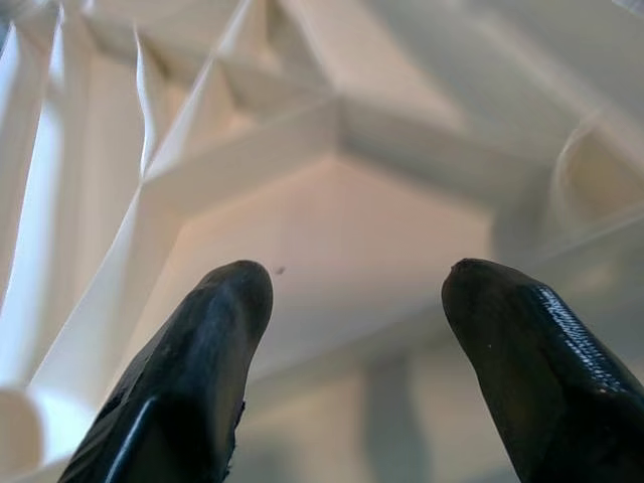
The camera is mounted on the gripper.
Distance, the spot at (504, 430) to the spot at (85, 49)? (Unit: metres) Answer in a sentence.
Answer: The spot at (504, 430) and the spot at (85, 49) sit about 0.299 metres from each other.
Estimate depth: the spot at (66, 24). (Unit: metres) Answer in a sentence.
Answer: The camera sees the spot at (66, 24) at a depth of 0.265 metres.
Is the spot at (348, 438) nearer the camera than the spot at (85, 49), or is it the reverse? Answer in a sentence.
Answer: Of the spot at (348, 438) and the spot at (85, 49), the lower depth value goes to the spot at (348, 438).
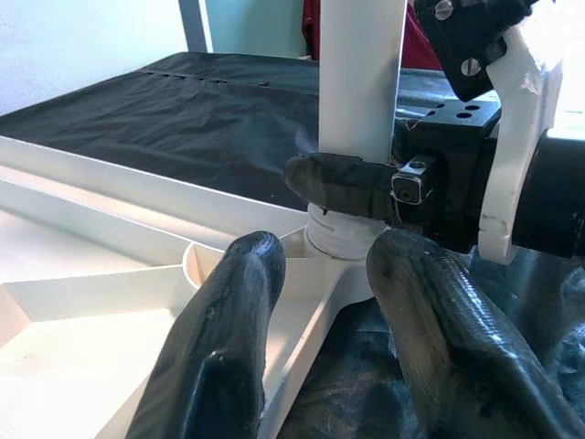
Distance, the ribbed collar at (343, 240) to the spot at (357, 299)? (Unit: metres) Answer in a sentence.
Answer: The ribbed collar at (343, 240) and the spot at (357, 299) sit about 0.038 metres from each other.
Estimate depth: the ribbed collar at (343, 240). (Unit: metres) Answer in a sentence.
Answer: The camera sees the ribbed collar at (343, 240) at a depth of 0.180 metres.
Is the spot at (395, 257) nearer the camera than the spot at (43, 380), or is it the reverse? Answer in a sentence.
Answer: Of the spot at (395, 257) and the spot at (43, 380), the lower depth value goes to the spot at (395, 257).
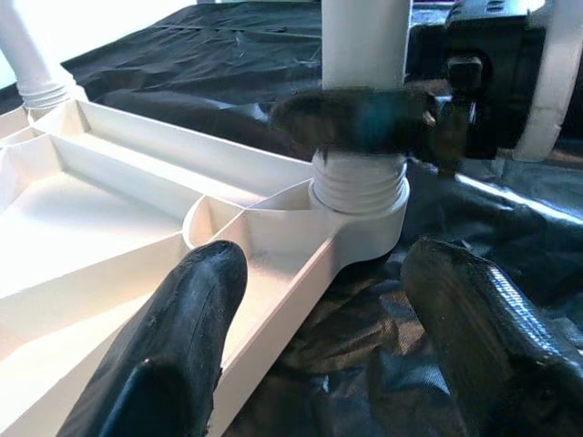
Distance, the crumpled black plastic sheet at (363, 350) to the spot at (290, 405)? (Unit: metres) Answer in a sentence.
Answer: The crumpled black plastic sheet at (363, 350) and the spot at (290, 405) sit about 0.042 metres from each other.
Estimate depth: the white round plastic table leg at (363, 45). (Unit: metres) Answer in a sentence.
Answer: The camera sees the white round plastic table leg at (363, 45) at a depth of 0.156 metres.
Is the spot at (185, 331) nearer the camera than the crumpled black plastic sheet at (363, 350), or is it the reverse? Answer in a sentence.
Answer: Of the spot at (185, 331) and the crumpled black plastic sheet at (363, 350), the lower depth value goes to the spot at (185, 331).
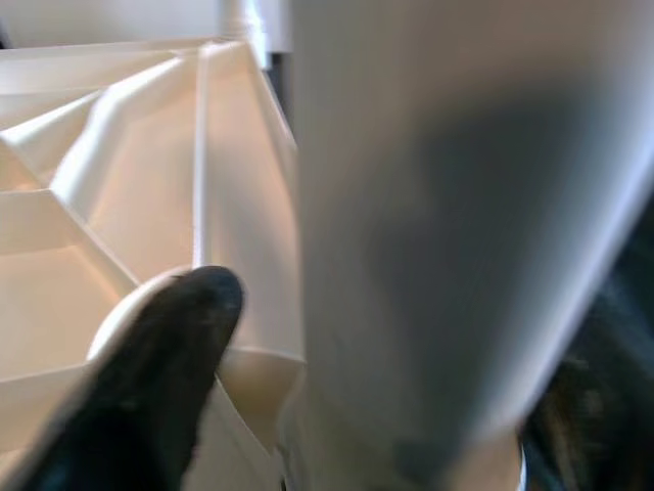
Distance, the spot at (426, 26) to the spot at (639, 88)? (Unit: metres) Answer in a sentence.
Answer: The spot at (426, 26) and the spot at (639, 88) sit about 0.039 metres from each other.
Estimate depth: the spot at (621, 47). (Unit: metres) Answer in a sentence.
Answer: The camera sees the spot at (621, 47) at a depth of 0.072 metres.
